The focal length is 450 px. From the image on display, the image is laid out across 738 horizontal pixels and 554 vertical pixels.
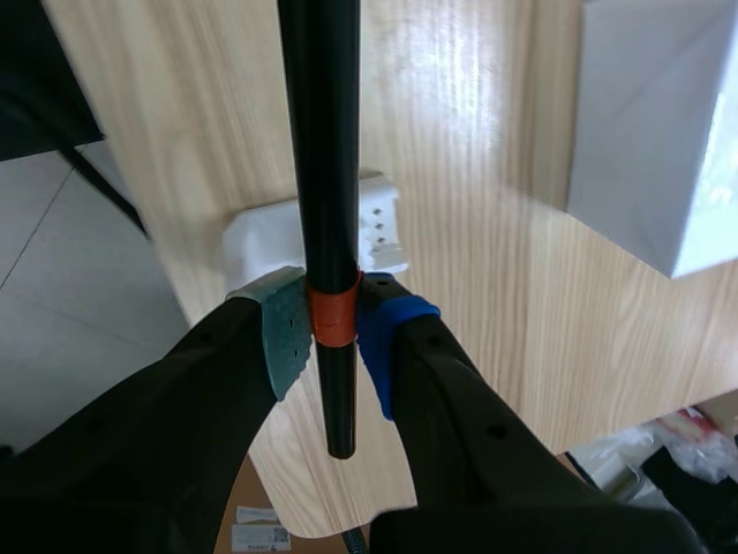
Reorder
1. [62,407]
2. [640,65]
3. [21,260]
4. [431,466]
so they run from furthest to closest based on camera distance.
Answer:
1. [62,407]
2. [21,260]
3. [640,65]
4. [431,466]

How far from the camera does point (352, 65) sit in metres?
0.08

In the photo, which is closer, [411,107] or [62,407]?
[411,107]

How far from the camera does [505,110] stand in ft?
0.74

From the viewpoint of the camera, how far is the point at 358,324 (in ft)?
0.38

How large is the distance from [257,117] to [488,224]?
13.7 cm

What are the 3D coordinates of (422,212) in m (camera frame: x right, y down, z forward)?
(0.025, -0.033, 0.244)

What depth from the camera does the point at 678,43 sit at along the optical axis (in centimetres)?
16.6

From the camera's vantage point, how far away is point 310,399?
29.2 centimetres

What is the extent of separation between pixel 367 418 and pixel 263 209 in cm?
17.1

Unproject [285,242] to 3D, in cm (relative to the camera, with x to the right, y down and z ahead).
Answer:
(-4.2, -1.5, 21.1)

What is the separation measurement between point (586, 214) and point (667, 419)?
97.74 inches

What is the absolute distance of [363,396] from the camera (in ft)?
0.99

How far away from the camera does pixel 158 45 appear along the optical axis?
175 mm

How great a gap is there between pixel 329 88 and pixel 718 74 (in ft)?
0.51

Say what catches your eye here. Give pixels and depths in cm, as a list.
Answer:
- black rod (321,150): 8.6 cm

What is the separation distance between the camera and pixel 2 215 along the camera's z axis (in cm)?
83.2

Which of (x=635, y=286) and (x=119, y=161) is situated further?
(x=635, y=286)
